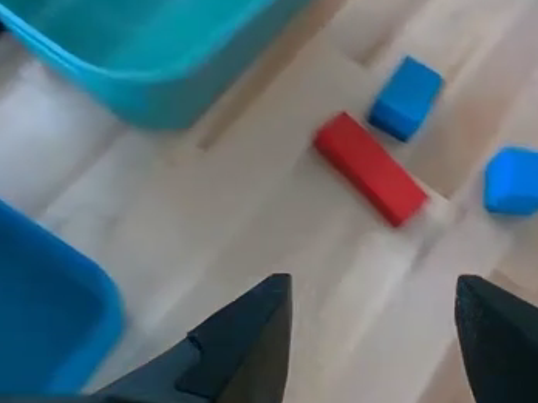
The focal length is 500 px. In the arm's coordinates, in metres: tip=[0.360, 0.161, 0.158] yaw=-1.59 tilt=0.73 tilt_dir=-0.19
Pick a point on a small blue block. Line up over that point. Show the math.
Small blue block: at (404, 101)
Going straight down, the gripper lands at: (310, 363)
Gap right in the image ≈ 0.051 m
Gap up in the image ≈ 0.151 m
Image right, in the arm's axes = (cos(yaw), sin(yaw)) = (cos(-1.59), sin(-1.59)) = (-0.019, -1.000)
Image up, in the arm's axes = (-sin(yaw), cos(yaw)) = (1.000, -0.019)
Move = gap right × image right + gap up × image up = 0.051 × (-0.019, -1.000) + 0.151 × (1.000, -0.019) = (0.150, -0.054) m
Target = tip + move = (0.360, 0.161) + (0.150, -0.054) = (0.510, 0.107) m
Distance to move = √(0.150² + (-0.054)²) = 0.159 m
Lined up before moving (within 0.02 m)? 0.159 ≥ 0.02, so no
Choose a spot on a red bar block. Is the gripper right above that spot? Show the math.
Red bar block: at (345, 144)
Going straight down, the gripper lands at: (310, 363)
Gap right in the image ≈ 0.016 m
Gap up in the image ≈ 0.121 m
Image right, in the arm's axes = (cos(yaw), sin(yaw)) = (cos(-1.59), sin(-1.59)) = (-0.019, -1.000)
Image up, in the arm's axes = (-sin(yaw), cos(yaw)) = (1.000, -0.019)
Move = gap right × image right + gap up × image up = 0.016 × (-0.019, -1.000) + 0.121 × (1.000, -0.019) = (0.121, -0.018) m
Target = tip + move = (0.360, 0.161) + (0.121, -0.018) = (0.481, 0.143) m
Distance to move = √(0.121² + (-0.018)²) = 0.122 m
Lined up (within 0.02 m)? 0.122 ≥ 0.02, so no
